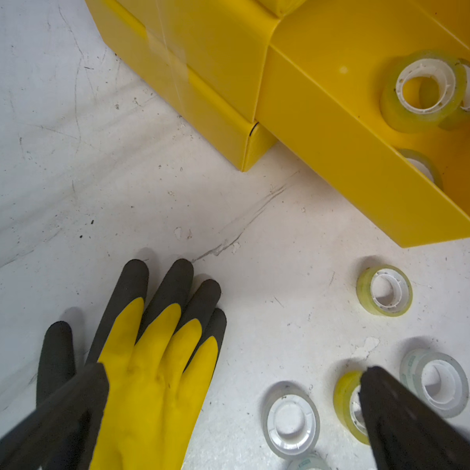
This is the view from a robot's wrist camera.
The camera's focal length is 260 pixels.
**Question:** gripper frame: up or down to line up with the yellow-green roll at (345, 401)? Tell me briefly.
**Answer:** Move down.

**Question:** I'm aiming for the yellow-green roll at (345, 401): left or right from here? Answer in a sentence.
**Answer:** The yellow-green roll at (345, 401) is positioned to the gripper's right.

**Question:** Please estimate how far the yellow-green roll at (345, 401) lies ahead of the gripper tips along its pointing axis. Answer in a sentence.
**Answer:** Only counting the approach direction, the yellow-green roll at (345, 401) is forward of the fingertip plane by 0.069 m.

